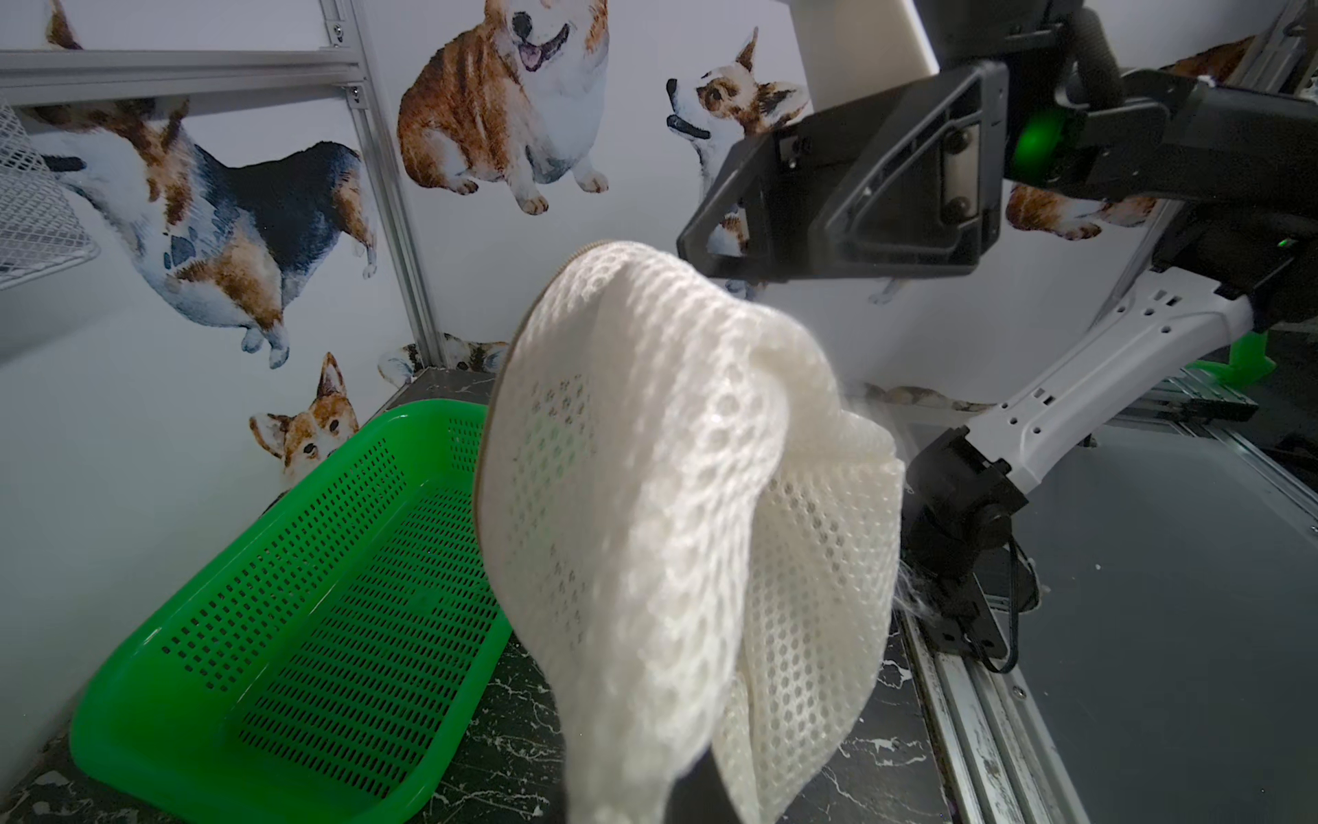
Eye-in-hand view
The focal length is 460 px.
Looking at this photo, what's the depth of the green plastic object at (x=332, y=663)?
41.8 cm

